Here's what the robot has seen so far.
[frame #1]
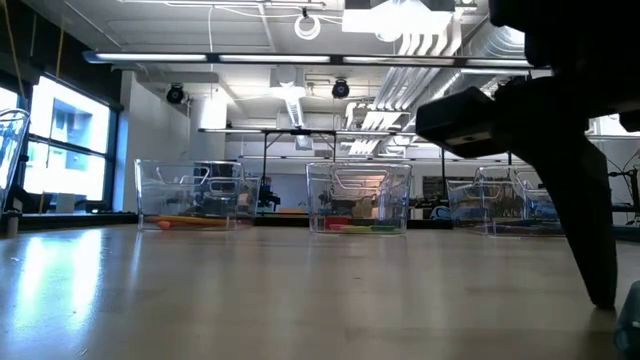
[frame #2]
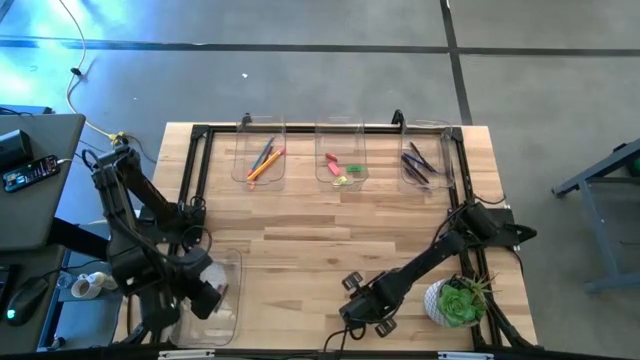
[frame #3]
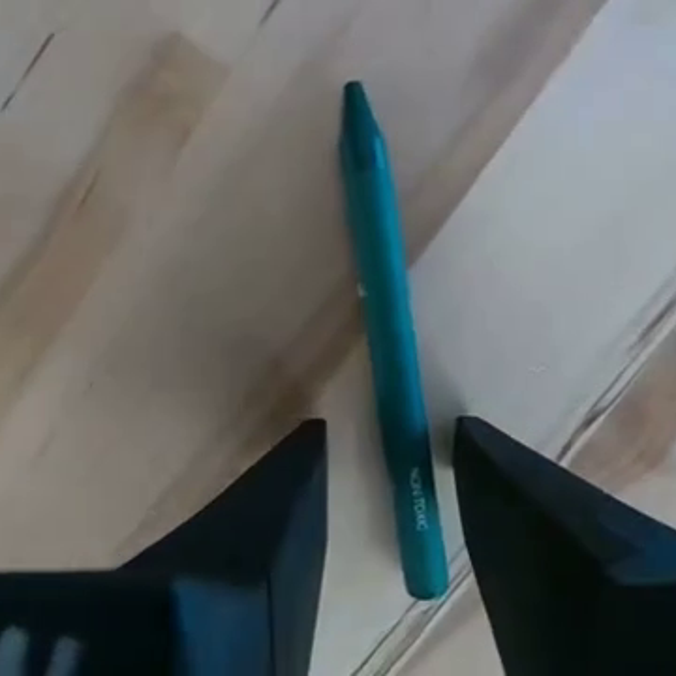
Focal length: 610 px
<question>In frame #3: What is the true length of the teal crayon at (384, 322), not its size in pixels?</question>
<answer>8.4 cm.</answer>
